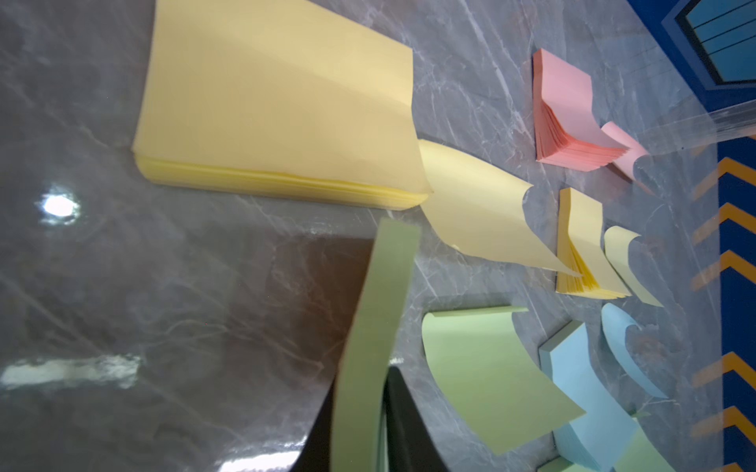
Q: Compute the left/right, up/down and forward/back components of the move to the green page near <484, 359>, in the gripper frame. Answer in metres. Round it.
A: 0.06 right, 0.04 down and 0.04 forward
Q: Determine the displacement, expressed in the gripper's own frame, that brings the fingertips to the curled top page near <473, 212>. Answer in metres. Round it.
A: 0.06 right, 0.03 up and 0.08 forward
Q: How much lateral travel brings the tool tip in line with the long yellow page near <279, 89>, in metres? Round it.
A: 0.03 left
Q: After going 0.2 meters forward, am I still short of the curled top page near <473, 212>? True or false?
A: False.
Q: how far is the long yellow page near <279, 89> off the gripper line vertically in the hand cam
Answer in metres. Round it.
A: 0.09 up
